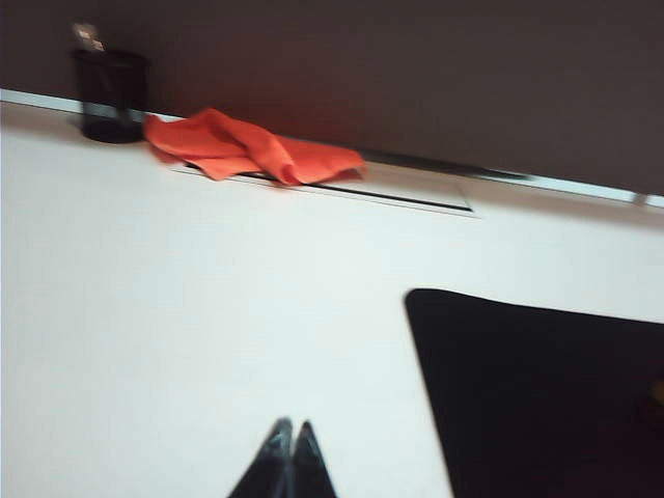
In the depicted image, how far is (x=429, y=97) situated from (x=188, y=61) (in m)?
0.329

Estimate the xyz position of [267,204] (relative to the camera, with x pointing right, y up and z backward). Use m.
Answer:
(-0.083, 0.051, -0.528)

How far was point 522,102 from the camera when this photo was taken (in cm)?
66.1

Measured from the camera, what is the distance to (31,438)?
243 millimetres

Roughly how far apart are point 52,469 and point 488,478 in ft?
0.751

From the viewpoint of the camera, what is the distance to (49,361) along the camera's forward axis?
288 mm

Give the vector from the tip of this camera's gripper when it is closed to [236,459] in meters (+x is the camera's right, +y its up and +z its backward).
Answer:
(-0.047, -0.074, -0.159)

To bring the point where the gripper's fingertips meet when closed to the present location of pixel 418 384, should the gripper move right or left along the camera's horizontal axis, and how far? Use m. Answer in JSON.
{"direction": "right", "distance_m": 0.063}

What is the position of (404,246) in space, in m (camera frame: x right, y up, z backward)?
(0.067, 0.004, -0.499)

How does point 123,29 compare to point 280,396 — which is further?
point 123,29

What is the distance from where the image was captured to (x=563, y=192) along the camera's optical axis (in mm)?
748

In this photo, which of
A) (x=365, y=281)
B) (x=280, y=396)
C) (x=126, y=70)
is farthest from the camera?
(x=126, y=70)

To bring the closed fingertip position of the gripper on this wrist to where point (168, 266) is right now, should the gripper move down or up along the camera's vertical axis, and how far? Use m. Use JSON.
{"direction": "up", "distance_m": 0.025}

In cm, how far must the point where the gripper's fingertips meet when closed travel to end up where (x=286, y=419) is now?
19.8

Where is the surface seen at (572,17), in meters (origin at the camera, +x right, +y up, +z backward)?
(0.294, 0.297, -0.602)

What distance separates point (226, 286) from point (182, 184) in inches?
8.06

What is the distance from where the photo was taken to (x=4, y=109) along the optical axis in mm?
644

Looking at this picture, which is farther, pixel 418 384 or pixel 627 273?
pixel 627 273

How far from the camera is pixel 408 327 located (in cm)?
37.9

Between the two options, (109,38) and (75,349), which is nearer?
(75,349)

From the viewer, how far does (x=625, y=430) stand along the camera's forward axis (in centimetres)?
31.8

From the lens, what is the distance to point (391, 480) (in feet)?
0.849

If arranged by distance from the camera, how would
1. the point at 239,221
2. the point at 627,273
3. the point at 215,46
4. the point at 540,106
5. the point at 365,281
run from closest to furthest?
the point at 365,281, the point at 239,221, the point at 627,273, the point at 215,46, the point at 540,106

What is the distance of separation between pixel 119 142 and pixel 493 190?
521mm

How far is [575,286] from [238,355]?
0.353 m

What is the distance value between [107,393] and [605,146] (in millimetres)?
714

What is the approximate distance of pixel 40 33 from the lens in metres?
0.612
